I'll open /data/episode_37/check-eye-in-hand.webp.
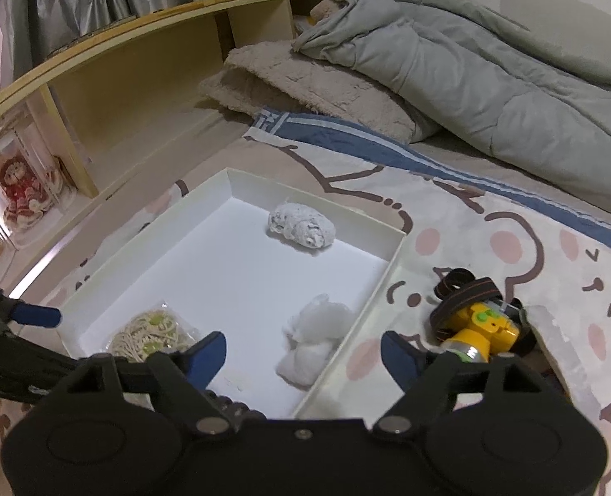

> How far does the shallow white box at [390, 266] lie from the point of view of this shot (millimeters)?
295 millimetres
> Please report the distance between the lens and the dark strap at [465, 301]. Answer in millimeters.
251 millimetres
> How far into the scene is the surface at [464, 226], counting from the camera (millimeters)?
363 millimetres
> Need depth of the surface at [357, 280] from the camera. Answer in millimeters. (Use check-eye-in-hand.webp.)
342 millimetres
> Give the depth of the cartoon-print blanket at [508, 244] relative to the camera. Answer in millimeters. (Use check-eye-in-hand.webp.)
325 millimetres
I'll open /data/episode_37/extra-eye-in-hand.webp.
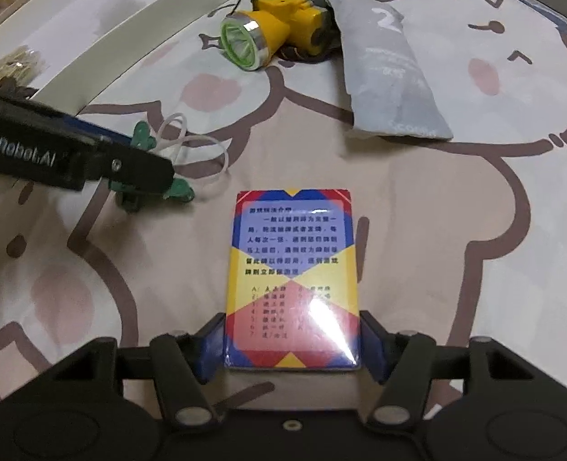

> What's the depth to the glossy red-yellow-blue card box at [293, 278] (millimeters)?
139 millimetres
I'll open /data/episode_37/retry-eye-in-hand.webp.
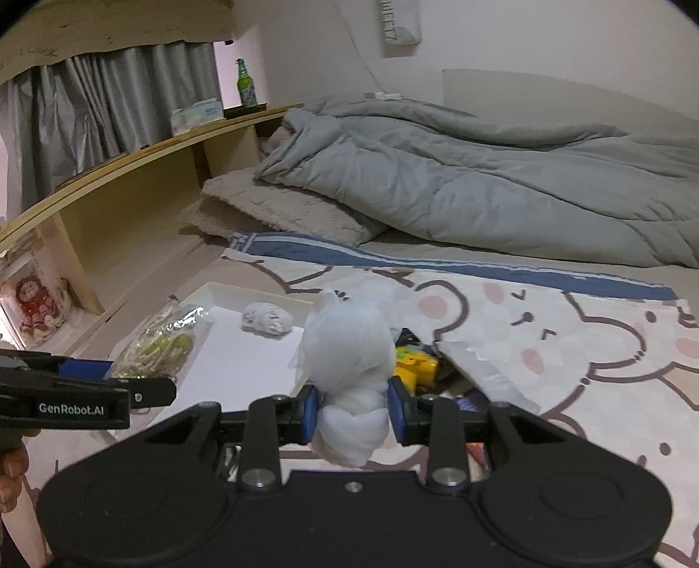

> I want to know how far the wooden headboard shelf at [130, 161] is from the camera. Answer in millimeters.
547 millimetres
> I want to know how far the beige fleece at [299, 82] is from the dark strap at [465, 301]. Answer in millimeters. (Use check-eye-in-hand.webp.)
466 millimetres
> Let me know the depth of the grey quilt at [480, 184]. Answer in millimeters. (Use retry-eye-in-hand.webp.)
653 millimetres
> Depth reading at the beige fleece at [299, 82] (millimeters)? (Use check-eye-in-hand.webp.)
515 millimetres
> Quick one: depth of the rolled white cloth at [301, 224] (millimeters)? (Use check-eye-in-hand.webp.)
351 millimetres
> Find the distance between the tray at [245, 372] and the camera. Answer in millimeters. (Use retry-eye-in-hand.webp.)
433 millimetres
